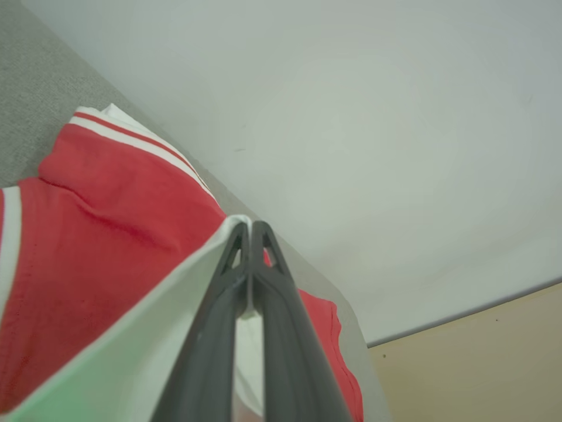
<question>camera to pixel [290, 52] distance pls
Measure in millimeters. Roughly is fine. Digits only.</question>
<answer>418</answer>
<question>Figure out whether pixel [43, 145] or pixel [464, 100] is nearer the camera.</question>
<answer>pixel [43, 145]</answer>
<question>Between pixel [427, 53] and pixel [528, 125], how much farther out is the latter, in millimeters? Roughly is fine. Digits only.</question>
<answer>138</answer>
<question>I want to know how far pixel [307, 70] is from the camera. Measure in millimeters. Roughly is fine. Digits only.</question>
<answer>441</answer>
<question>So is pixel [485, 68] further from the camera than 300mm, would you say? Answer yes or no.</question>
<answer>yes</answer>
